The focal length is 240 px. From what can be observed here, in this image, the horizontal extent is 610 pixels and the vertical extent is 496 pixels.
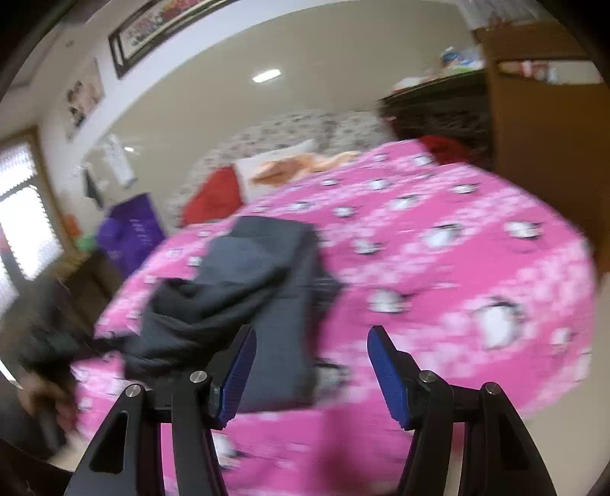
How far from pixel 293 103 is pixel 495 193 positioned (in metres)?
1.314

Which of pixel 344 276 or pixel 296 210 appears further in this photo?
pixel 296 210

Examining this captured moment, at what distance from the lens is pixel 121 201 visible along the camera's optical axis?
150.5cm

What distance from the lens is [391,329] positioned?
221 mm

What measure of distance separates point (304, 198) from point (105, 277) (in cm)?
261.9

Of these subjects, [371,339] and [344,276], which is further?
[344,276]

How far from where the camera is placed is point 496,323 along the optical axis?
158mm

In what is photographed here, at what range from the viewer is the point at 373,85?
3.533 ft

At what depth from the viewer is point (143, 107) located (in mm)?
1120

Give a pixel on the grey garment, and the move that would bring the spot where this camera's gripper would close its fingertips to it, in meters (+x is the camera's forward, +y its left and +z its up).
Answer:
[248,289], offset (0.142, 0.070, 0.012)

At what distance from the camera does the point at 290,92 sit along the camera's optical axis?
112.3 centimetres

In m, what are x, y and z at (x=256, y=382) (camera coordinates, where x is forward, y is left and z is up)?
(0.200, 0.047, -0.107)

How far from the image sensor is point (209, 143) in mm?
1290

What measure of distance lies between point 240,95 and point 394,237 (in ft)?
4.652

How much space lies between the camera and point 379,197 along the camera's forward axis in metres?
0.452

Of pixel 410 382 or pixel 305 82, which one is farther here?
pixel 305 82

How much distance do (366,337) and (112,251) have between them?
109.9cm

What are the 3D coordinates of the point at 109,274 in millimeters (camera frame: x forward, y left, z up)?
(1874, 2123, -62)
